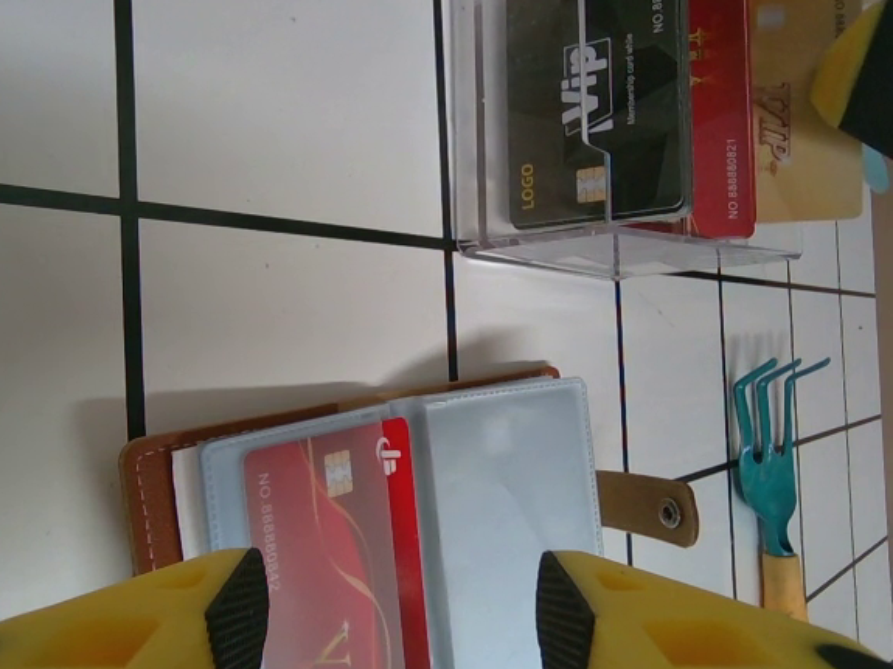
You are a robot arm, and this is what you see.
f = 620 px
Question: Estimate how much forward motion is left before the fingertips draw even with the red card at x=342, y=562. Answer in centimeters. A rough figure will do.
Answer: 4 centimetres

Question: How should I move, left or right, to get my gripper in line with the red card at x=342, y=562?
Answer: Left

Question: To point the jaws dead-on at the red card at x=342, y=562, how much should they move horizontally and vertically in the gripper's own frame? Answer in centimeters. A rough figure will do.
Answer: 1 centimetre left, then 4 centimetres down

